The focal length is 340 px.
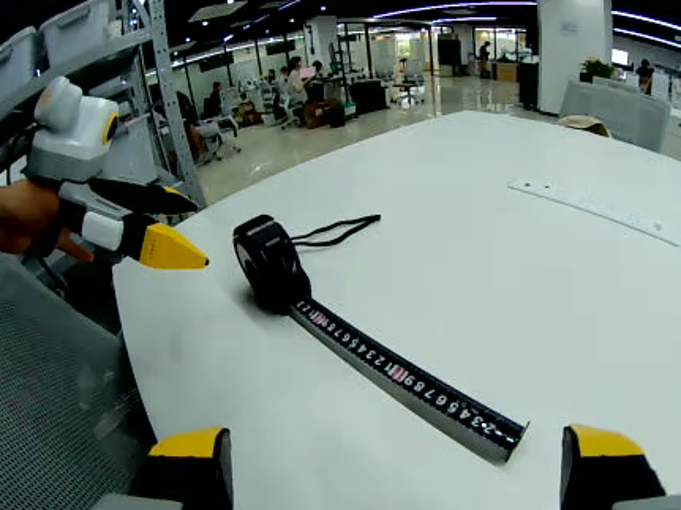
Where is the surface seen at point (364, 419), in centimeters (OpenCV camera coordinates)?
(1.4, 11.8, 22.1)

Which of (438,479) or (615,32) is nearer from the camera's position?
(438,479)

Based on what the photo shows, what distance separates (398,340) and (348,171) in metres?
0.455

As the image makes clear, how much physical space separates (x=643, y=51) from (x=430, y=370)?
23.026ft

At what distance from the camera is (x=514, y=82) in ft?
16.874

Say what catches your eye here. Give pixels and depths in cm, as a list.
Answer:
- case (269, 261): 31.2 cm
- blade (400, 378): 23.3 cm

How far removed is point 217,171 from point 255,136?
155.5 cm

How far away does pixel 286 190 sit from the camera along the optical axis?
0.627 meters

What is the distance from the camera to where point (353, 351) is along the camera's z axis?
0.266m

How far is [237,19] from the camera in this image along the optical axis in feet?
16.935

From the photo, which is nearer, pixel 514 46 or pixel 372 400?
pixel 372 400

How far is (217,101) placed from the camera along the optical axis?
552.1cm

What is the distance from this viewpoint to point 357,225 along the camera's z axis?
460mm

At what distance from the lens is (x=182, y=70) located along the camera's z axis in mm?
5260

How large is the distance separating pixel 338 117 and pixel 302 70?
4.206ft

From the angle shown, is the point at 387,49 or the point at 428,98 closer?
the point at 428,98

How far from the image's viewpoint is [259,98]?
5633 millimetres

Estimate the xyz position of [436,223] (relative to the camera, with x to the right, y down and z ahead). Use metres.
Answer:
(0.128, -0.043, 0.432)
